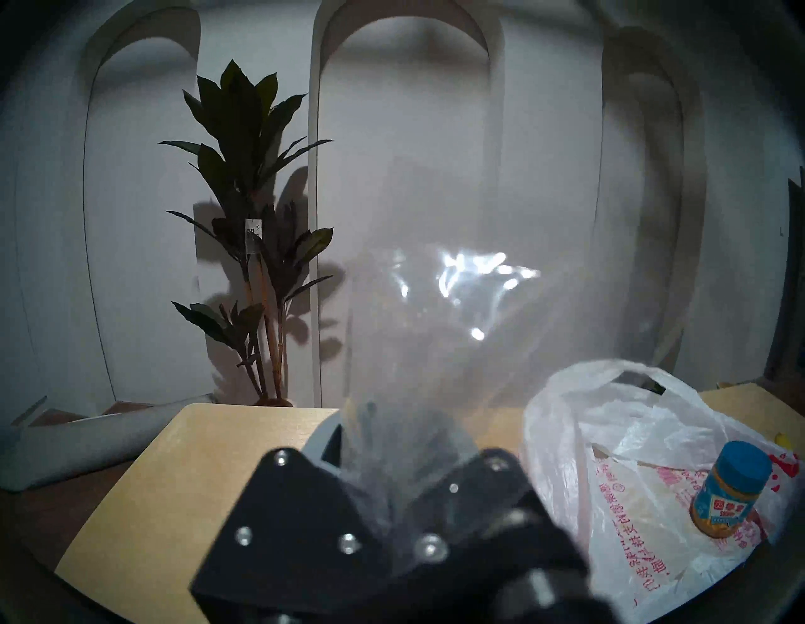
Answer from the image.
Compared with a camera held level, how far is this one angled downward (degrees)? 18 degrees
